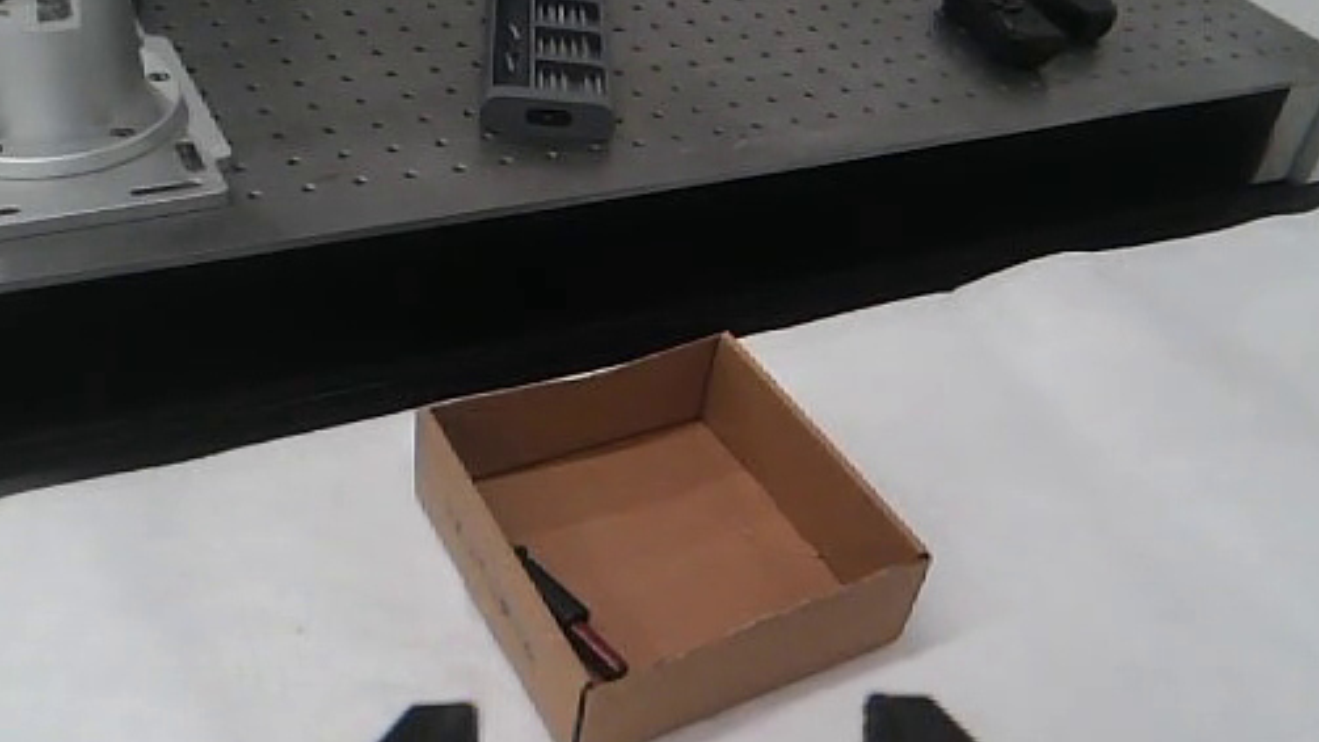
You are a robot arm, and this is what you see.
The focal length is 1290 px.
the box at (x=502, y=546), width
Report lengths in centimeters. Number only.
15.5
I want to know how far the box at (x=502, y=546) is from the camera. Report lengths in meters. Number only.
0.457
